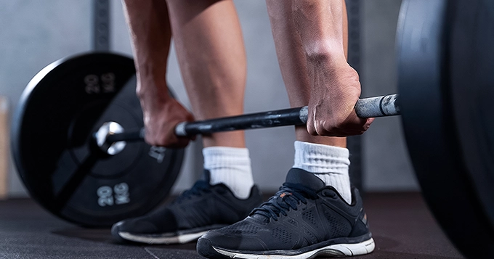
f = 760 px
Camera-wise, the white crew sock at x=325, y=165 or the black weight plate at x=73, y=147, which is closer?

The white crew sock.

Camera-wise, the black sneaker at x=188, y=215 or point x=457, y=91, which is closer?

Point x=457, y=91.

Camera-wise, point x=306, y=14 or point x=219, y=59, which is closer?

Point x=306, y=14.

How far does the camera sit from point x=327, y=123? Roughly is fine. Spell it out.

One hundred fourteen centimetres.

